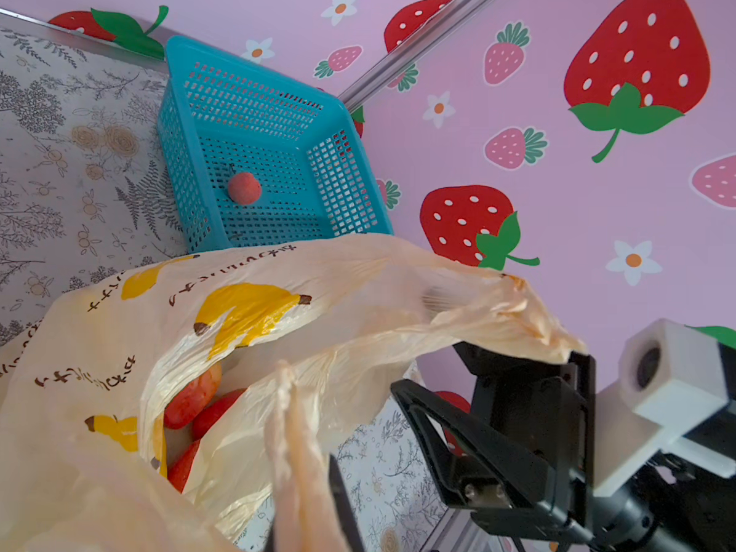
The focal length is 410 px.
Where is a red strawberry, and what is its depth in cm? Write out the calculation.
Location: (645, 53)
Edge pixels: (605, 19), (664, 125)
Size in pixels = √((664 - 605)² + (125 - 19)²) = 121 px
Actual size ≈ 17.3 cm
Depth = focal length × actual size / size in pixels = 410 × 17.3 / 121 = 58.6 cm
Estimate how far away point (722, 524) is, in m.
0.20
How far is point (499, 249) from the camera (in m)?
0.73
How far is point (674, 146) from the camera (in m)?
0.58
